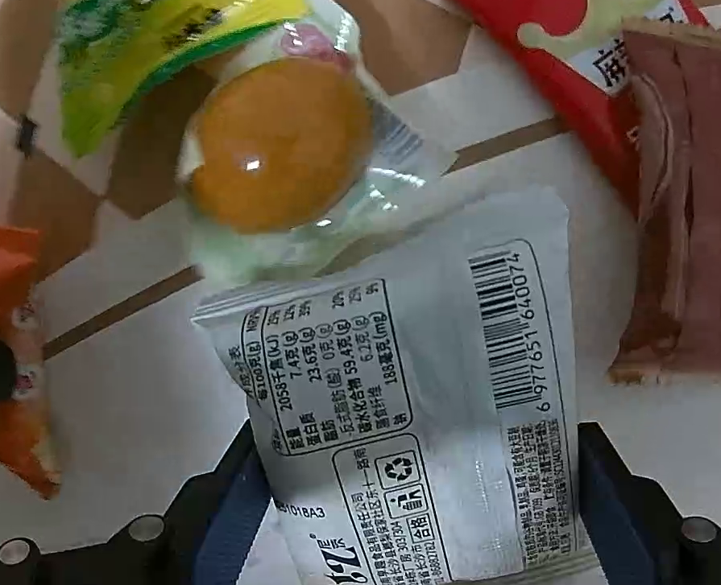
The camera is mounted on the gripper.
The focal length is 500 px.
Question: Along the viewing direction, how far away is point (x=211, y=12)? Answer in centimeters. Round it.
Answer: I'd estimate 10 cm.

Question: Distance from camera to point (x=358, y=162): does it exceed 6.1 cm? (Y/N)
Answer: Y

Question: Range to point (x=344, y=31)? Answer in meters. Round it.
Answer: Around 0.11 m.

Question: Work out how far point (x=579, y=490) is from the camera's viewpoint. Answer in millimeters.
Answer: Maybe 96 mm.

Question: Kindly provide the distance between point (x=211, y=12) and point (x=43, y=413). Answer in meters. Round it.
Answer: approx 0.13 m

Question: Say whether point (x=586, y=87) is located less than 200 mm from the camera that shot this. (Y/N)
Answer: Y

